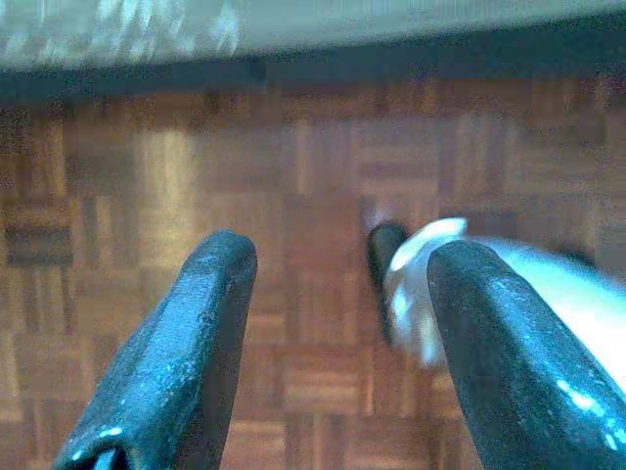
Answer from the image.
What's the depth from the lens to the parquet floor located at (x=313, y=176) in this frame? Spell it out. Sixty-four centimetres.
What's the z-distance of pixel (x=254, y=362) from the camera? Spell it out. Sixty-eight centimetres.
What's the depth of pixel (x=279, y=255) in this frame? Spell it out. Sixty-six centimetres.
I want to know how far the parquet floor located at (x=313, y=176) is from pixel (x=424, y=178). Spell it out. Eighteen centimetres.
